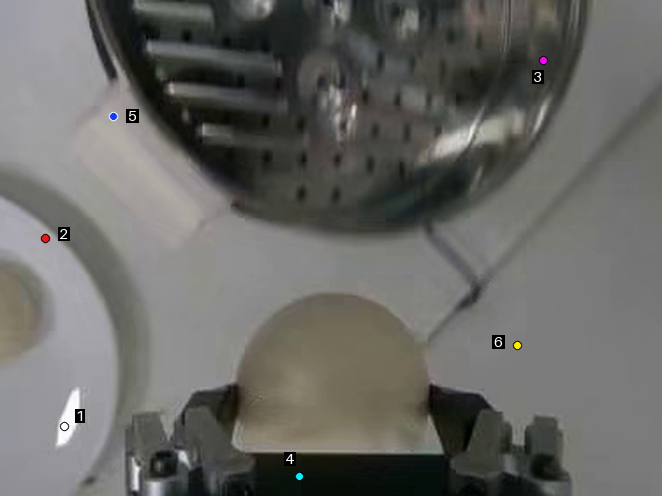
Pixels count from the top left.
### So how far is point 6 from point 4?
From point 6 to point 4 it is 52.6 cm.

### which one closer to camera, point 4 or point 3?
For point 4 versus point 3, closer to the camera is point 4.

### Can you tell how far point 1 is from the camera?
From the lens, point 1 is about 48.4 cm away.

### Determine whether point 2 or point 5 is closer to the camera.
In the depth comparison of point 2 and point 5, the closer one is point 5.

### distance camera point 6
Point 6 lies at roughly 63.3 cm from the camera.

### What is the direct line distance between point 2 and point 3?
The straight-line distance between point 2 and point 3 is 39.3 cm.

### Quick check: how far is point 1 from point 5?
The real-world distance between point 1 and point 5 is approximately 29.3 cm.

